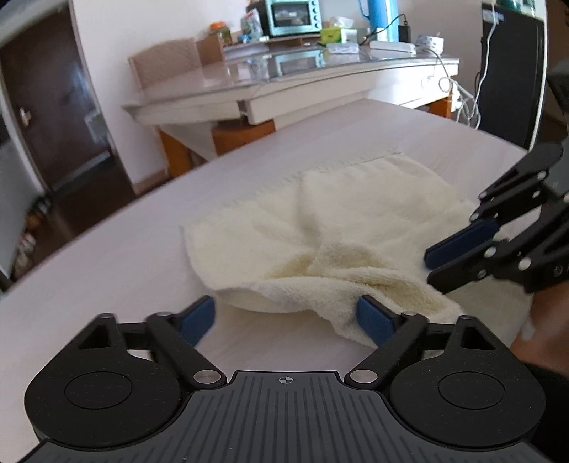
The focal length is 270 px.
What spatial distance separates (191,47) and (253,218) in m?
1.600

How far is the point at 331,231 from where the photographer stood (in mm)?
217

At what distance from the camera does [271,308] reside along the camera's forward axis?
158mm

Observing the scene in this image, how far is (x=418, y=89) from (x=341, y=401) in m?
0.811

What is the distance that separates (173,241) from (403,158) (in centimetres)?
27.8

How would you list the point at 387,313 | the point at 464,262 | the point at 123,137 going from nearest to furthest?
1. the point at 387,313
2. the point at 464,262
3. the point at 123,137

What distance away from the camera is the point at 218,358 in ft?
0.494

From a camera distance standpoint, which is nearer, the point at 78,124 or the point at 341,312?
the point at 341,312

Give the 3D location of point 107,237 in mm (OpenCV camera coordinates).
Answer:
(-213, 4, 269)

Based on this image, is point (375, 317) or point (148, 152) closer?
point (375, 317)

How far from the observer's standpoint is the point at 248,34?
4.722ft

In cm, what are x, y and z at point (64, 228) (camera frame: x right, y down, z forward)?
(-175.0, -5.3, 157.9)

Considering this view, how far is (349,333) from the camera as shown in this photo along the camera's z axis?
144mm

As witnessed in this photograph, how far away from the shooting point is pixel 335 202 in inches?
9.72

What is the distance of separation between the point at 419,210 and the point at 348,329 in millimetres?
141

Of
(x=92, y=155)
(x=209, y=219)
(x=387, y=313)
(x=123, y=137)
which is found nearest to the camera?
(x=387, y=313)

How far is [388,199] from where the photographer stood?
0.239m

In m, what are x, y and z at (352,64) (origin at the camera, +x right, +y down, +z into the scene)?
(0.130, -0.326, 0.423)

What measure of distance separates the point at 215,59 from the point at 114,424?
167.6cm

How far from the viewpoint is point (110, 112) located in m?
1.296

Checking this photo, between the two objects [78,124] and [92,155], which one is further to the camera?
[92,155]

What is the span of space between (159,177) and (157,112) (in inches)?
59.58

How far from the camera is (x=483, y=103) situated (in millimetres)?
763
